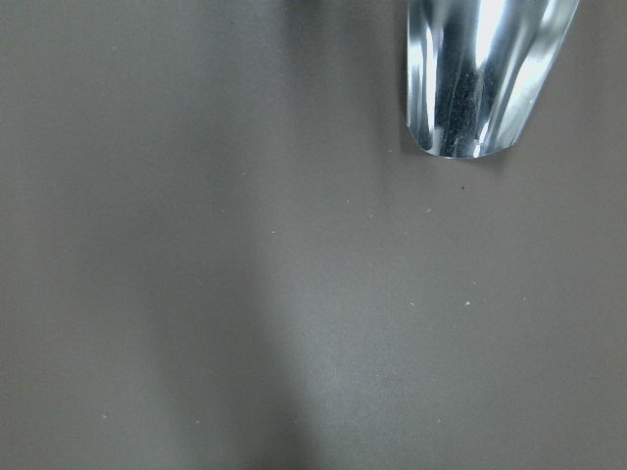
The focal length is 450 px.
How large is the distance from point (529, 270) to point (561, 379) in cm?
8.3

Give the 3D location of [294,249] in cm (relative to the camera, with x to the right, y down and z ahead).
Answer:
(-1.4, 1.1, 30.9)

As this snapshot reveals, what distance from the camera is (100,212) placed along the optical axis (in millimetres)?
305

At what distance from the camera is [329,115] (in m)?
0.299

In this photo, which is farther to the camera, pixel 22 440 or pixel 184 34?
pixel 22 440

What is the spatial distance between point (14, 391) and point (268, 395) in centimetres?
18.0

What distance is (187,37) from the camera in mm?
293

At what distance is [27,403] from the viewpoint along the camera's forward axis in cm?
32.0

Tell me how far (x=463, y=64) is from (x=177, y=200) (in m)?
0.202

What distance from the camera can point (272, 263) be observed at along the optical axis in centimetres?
31.0

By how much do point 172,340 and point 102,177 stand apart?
12.0 centimetres

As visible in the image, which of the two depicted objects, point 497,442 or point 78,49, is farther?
point 497,442

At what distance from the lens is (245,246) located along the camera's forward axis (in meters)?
0.309

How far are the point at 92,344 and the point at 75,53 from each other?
0.642 feet

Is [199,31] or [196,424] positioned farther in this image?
[196,424]

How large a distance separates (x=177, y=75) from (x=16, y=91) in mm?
107

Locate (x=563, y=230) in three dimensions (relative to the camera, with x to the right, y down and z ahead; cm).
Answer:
(17.0, -0.2, 30.9)

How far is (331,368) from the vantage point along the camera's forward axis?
0.319m

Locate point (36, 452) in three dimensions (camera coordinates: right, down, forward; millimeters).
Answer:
(-200, 158, 324)

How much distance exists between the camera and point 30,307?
0.312 metres

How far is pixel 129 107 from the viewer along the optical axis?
0.977 ft
